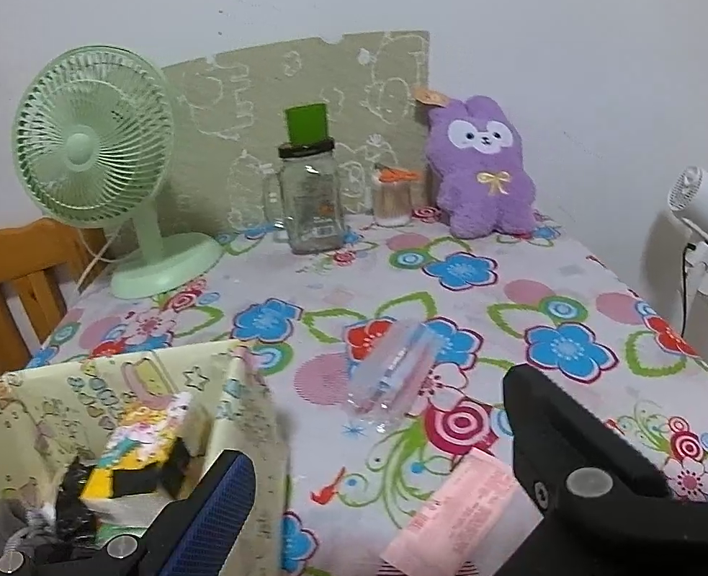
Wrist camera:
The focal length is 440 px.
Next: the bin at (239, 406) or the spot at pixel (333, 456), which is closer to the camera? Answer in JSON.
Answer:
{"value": "bin at (239, 406)"}
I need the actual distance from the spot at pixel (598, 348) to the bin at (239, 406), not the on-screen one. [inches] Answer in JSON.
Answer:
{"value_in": 11.7}
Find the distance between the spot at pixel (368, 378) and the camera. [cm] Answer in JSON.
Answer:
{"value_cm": 30.9}
